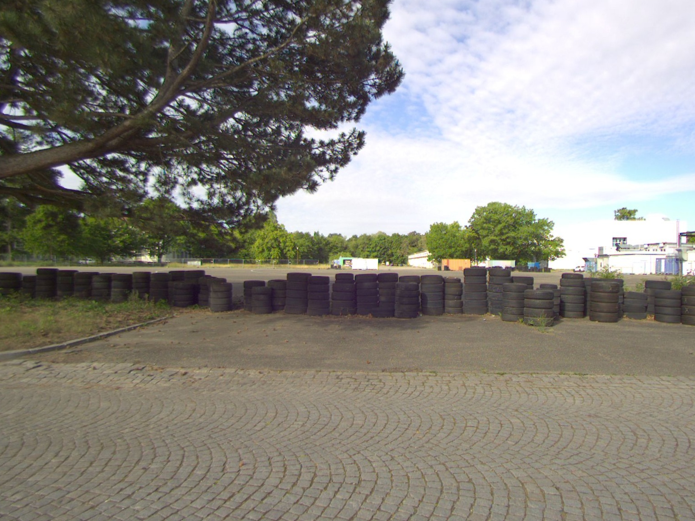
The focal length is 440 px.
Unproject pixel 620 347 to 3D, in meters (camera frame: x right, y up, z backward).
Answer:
(4.69, -1.44, -7.42)

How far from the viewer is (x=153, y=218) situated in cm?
1114

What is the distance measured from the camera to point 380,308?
1206cm

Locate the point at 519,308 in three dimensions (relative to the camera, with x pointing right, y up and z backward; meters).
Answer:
(4.40, -1.17, -11.21)

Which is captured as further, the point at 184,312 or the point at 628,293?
the point at 628,293

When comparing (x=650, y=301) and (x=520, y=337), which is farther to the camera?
(x=650, y=301)

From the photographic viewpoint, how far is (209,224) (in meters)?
15.4

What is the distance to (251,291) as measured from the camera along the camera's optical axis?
42.7 ft

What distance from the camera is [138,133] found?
1175 cm

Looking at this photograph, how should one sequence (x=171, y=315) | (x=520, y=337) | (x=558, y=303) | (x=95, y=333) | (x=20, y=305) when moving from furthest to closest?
(x=558, y=303)
(x=171, y=315)
(x=20, y=305)
(x=95, y=333)
(x=520, y=337)

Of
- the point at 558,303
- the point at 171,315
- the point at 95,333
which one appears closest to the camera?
the point at 95,333

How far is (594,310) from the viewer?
11.5 m

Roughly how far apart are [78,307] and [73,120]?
4801 millimetres

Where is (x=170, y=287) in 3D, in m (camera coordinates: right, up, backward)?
(-5.70, -0.83, -14.59)

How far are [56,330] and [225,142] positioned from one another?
4853 millimetres

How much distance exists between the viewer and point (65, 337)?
26.0 ft

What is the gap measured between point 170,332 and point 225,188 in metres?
3.04

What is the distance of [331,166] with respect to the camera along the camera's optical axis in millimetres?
13322

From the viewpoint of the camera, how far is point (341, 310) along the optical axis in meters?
12.5

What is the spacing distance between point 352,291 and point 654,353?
26.7 ft

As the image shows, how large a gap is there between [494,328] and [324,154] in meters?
6.97

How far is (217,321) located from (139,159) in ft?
28.7
